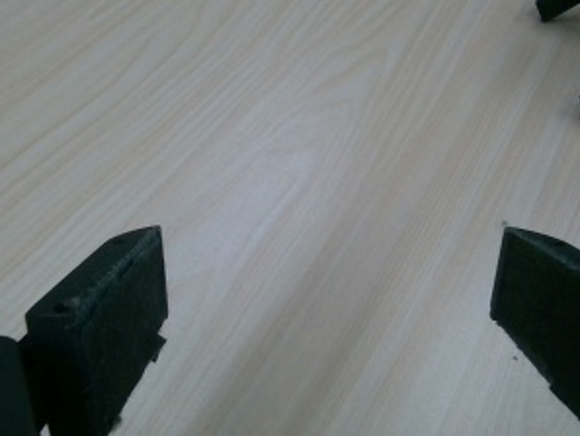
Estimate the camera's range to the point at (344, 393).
192 millimetres
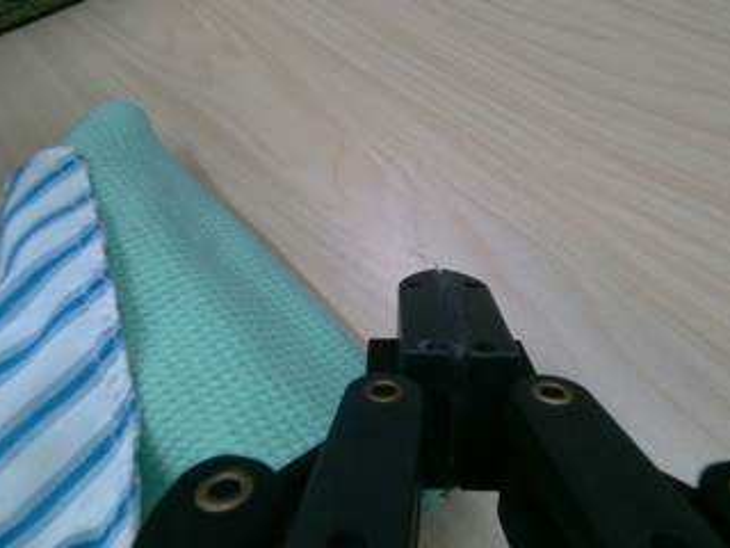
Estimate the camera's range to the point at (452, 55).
216 millimetres
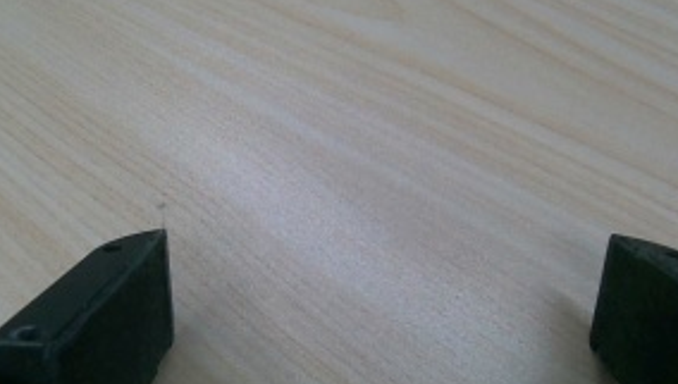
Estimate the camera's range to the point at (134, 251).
75 millimetres
